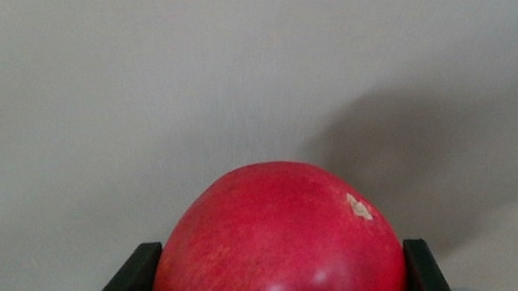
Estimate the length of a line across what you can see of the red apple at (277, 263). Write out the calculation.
Real size ~ 7.3 cm
Edges: (159, 263), (404, 263)
Apparent size = 404 - 159 = 245 px
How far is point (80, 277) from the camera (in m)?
0.255
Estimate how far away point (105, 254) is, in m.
0.248
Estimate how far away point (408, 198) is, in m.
0.199
